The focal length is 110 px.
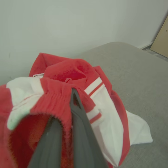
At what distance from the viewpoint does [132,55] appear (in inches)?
17.68

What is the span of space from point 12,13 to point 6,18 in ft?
0.077

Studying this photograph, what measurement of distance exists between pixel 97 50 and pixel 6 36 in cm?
32.4

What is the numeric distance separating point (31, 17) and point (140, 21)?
0.745m

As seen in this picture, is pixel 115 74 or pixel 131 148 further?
pixel 115 74

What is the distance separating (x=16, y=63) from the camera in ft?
1.356

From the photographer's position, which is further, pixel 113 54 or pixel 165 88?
pixel 113 54

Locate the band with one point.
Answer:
(55,100)

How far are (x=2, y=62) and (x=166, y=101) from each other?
20.36 inches

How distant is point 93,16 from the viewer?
0.537 meters

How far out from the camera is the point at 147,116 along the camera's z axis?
0.253 meters

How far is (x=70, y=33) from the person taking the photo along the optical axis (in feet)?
1.668

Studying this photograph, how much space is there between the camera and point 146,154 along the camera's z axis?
0.197 meters

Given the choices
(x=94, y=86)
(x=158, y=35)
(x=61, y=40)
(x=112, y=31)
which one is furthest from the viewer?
(x=158, y=35)

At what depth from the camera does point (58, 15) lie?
42.4cm

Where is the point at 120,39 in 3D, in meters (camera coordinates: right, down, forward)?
(0.232, -0.294, 0.789)

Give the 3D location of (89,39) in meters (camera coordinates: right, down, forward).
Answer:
(0.025, -0.231, 0.607)

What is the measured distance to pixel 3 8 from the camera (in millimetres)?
293
